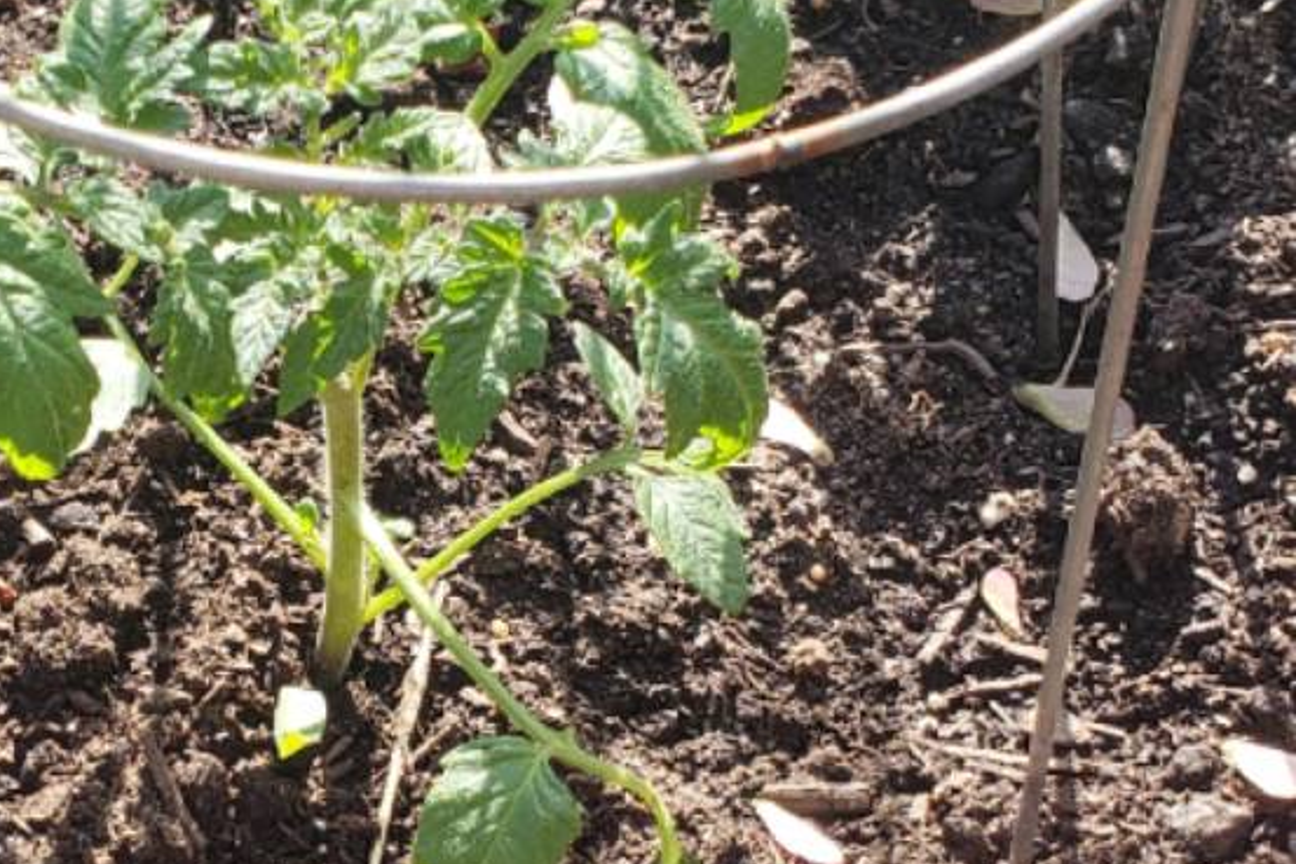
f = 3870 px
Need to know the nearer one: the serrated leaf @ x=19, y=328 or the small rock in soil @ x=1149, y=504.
serrated leaf
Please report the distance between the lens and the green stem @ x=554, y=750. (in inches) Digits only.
43.0
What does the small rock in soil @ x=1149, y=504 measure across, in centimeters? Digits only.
3.1
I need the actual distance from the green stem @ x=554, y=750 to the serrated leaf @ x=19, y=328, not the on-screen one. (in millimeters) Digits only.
220
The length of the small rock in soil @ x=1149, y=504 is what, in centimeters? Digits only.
5.0
